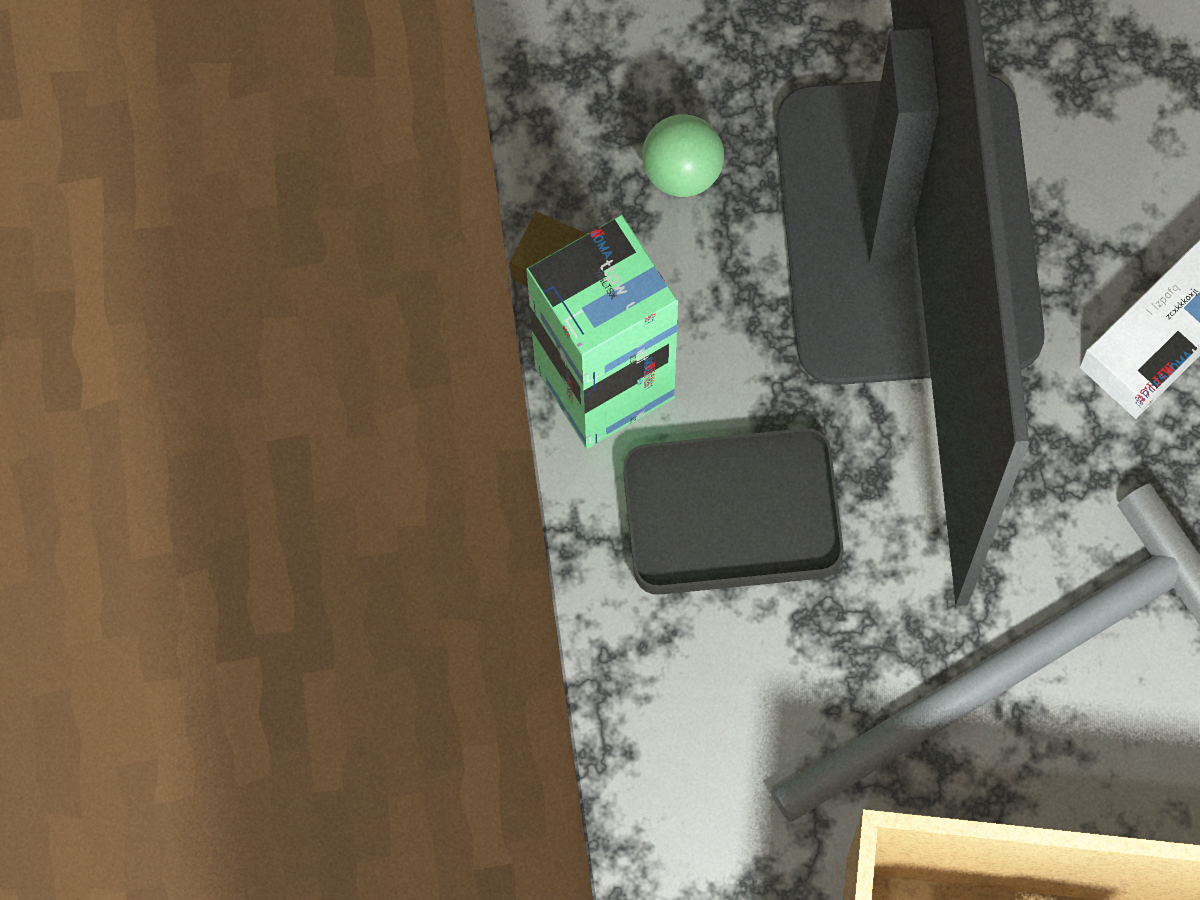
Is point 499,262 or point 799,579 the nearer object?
point 799,579

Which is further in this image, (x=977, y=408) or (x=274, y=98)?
(x=274, y=98)

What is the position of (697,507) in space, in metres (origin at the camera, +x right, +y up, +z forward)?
(0.066, -0.039, 2.285)

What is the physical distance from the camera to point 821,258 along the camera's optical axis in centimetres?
233.0

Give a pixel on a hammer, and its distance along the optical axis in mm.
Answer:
[1013,659], 2229 mm

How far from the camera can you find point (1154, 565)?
224.8 cm

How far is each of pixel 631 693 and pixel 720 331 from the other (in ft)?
0.862

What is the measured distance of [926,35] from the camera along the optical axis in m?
2.085

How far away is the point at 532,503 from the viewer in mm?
3116

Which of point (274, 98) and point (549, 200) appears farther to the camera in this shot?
point (274, 98)

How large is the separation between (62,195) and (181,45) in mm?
189

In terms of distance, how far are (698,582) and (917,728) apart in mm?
176

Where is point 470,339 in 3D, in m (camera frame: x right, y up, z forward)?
(-0.122, 0.104, 3.164)

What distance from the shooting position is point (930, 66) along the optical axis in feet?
6.819

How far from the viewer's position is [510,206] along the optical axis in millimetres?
2354

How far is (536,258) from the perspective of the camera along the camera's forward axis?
7.567 feet

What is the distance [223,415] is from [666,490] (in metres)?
0.945

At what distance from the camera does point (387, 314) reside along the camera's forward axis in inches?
124.88

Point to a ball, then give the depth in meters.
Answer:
(683, 155), 2.305 meters
